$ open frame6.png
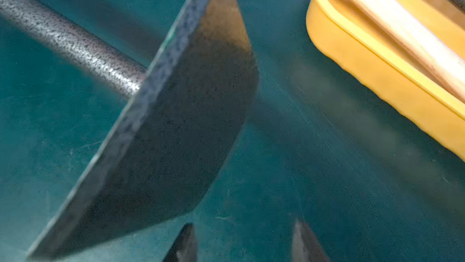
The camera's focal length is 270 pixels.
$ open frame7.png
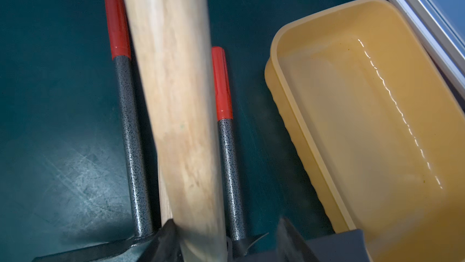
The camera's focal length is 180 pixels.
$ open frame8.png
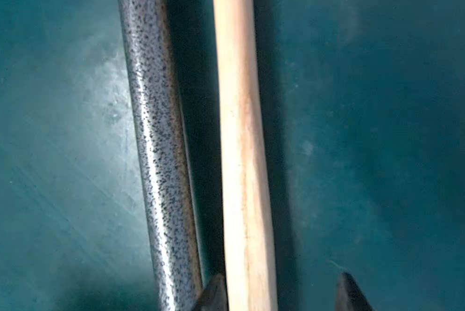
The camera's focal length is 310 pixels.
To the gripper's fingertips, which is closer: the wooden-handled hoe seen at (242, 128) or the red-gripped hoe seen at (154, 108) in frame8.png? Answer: the wooden-handled hoe
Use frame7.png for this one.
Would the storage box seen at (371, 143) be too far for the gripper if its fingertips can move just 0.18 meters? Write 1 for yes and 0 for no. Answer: 1
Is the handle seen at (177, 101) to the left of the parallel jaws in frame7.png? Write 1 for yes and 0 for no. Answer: 1
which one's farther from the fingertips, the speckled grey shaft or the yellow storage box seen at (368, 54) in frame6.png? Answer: the yellow storage box
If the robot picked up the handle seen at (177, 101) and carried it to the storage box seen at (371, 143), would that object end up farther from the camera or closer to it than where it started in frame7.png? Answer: farther
